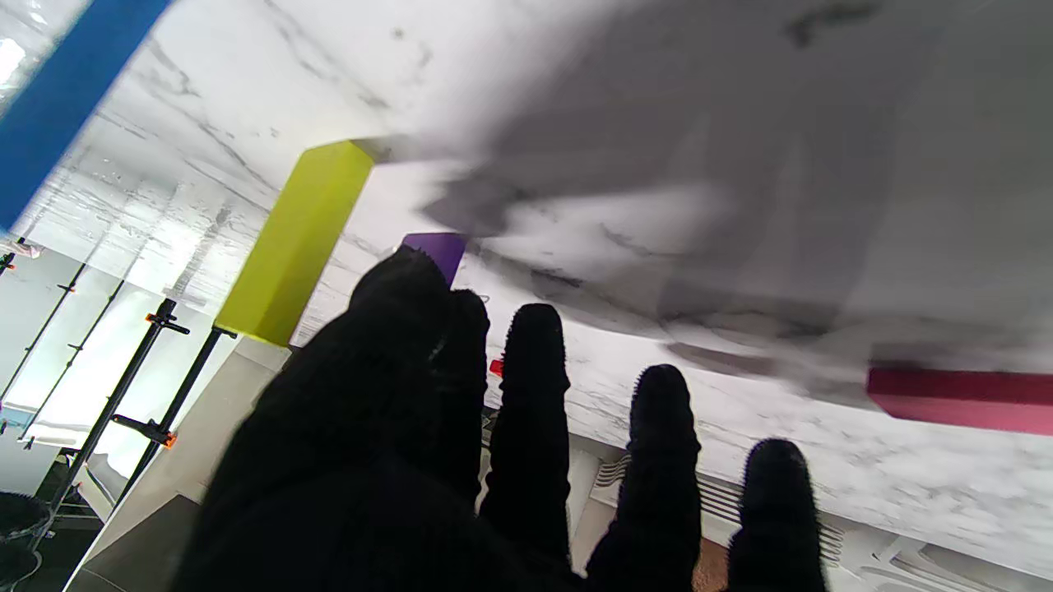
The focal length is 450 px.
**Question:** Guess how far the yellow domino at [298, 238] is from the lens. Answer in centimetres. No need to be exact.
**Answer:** Depth: 9 centimetres.

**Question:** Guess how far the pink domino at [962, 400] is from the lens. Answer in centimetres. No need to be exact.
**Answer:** Depth: 9 centimetres.

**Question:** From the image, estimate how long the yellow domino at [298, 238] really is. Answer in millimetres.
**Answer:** It comes to about 43 millimetres.

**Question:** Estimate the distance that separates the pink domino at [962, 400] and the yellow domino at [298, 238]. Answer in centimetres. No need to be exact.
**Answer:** 14 centimetres or so.

